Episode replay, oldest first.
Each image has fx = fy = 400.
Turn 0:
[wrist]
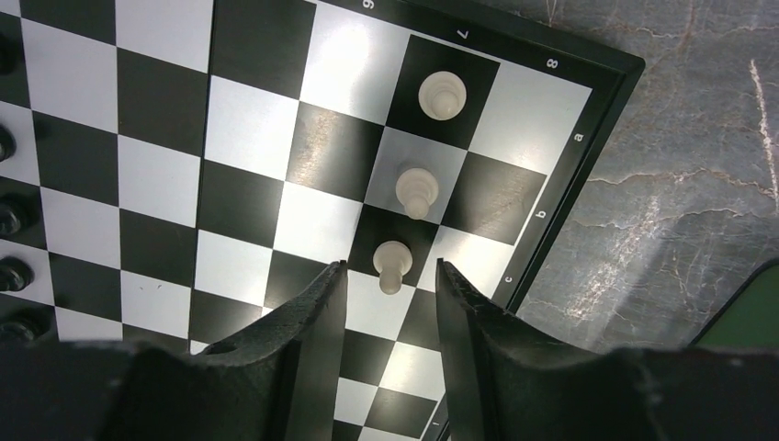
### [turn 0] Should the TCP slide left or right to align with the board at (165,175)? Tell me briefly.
Going by the photo, left.

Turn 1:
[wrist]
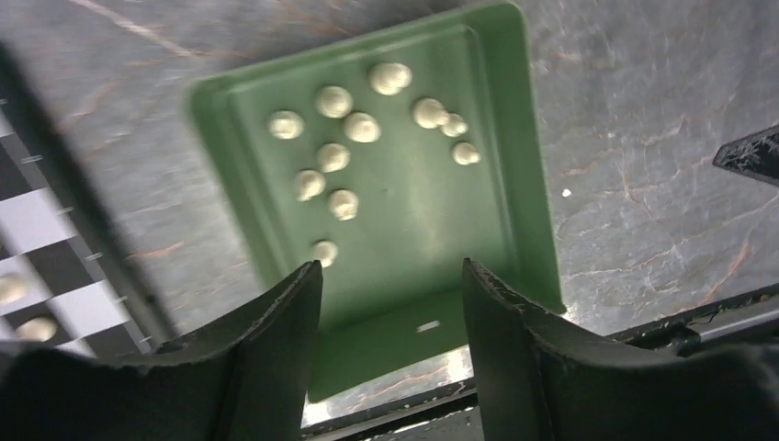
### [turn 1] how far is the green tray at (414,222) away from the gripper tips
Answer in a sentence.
I estimate 5.8 inches.

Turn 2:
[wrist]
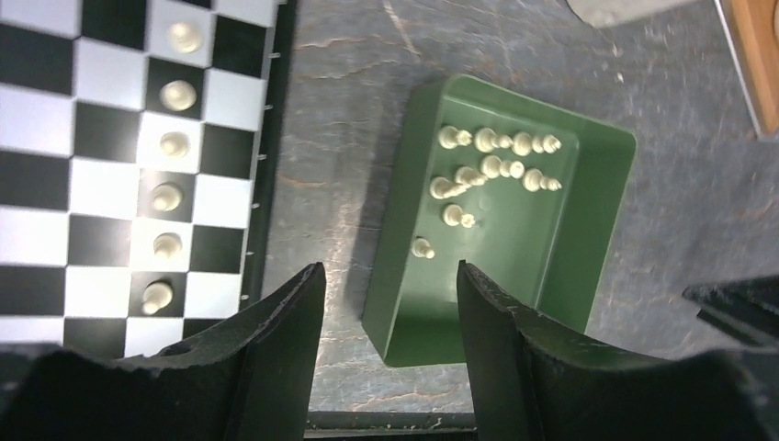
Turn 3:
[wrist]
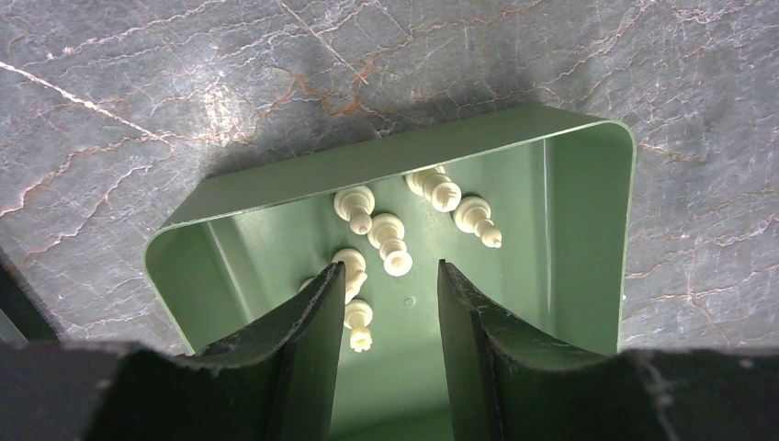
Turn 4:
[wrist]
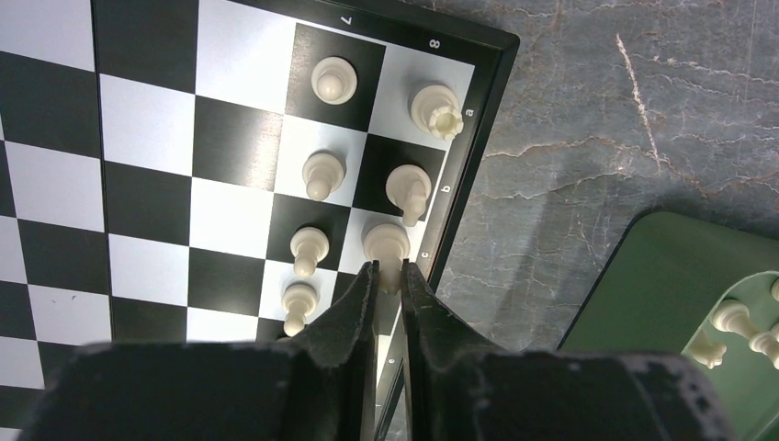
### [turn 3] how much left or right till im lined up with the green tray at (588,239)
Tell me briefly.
3.8 inches right.

